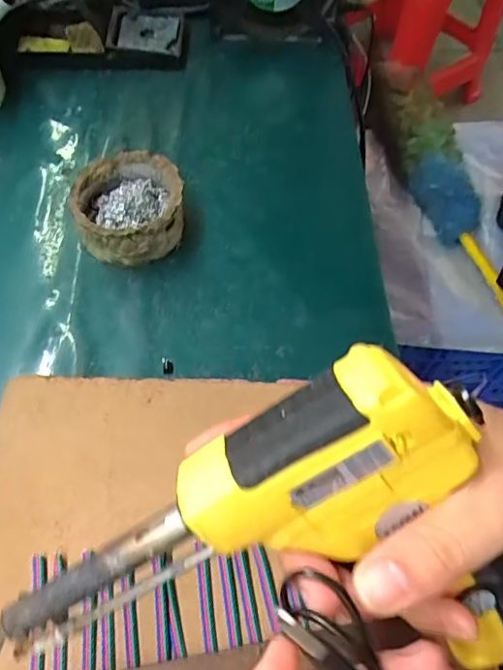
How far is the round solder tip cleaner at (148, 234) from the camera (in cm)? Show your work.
Edges: (126, 151), (126, 266)
Physical size ≈ 8.6 cm
Size in the image = 266 − 151 = 115 px
Focal length ≈ 540 px
Distance from the camera = focal length × physical size / size in the image = 540 × 8.6 / 115 = 40.4 cm
